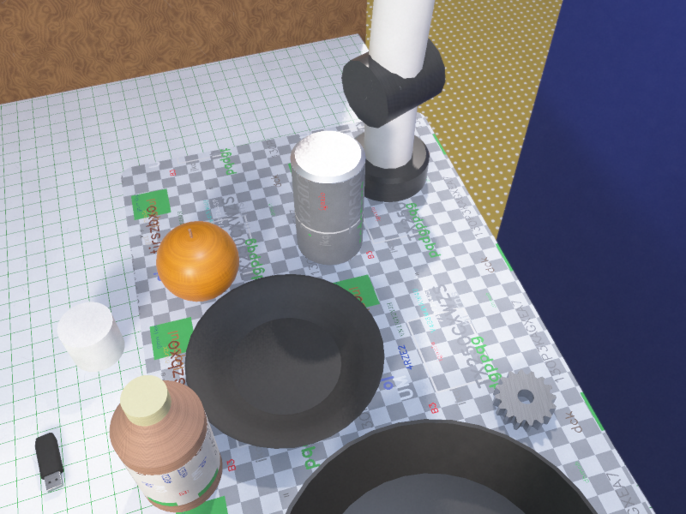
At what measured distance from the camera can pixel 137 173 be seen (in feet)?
2.44

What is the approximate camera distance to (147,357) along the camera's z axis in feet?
1.97

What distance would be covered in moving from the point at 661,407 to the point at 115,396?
2.738ft

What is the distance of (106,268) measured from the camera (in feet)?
2.17

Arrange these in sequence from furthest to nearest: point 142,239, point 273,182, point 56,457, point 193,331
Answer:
point 273,182 > point 142,239 > point 193,331 > point 56,457

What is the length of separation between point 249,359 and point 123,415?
16.1 cm

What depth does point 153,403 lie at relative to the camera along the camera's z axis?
1.408 feet

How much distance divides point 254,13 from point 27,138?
0.31m

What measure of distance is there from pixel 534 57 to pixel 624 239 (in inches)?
49.35

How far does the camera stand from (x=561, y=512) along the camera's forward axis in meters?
0.49

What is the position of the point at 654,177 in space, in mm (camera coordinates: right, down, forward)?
(426, -108, 918)

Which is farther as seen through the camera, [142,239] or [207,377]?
[142,239]

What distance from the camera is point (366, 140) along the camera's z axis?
2.263 feet

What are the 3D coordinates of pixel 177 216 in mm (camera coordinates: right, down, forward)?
(-174, -43, 704)

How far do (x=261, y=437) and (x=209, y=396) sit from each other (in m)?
0.06

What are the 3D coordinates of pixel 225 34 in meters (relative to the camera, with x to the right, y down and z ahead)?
(-0.149, -0.281, 0.848)

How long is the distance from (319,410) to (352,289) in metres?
0.13

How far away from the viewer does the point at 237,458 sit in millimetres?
542

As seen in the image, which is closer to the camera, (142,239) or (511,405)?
(511,405)

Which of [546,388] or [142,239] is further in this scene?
[142,239]

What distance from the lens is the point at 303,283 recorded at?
2.055 ft

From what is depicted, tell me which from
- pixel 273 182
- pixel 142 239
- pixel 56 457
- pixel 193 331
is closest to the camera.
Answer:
pixel 56 457

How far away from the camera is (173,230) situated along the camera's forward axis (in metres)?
0.61
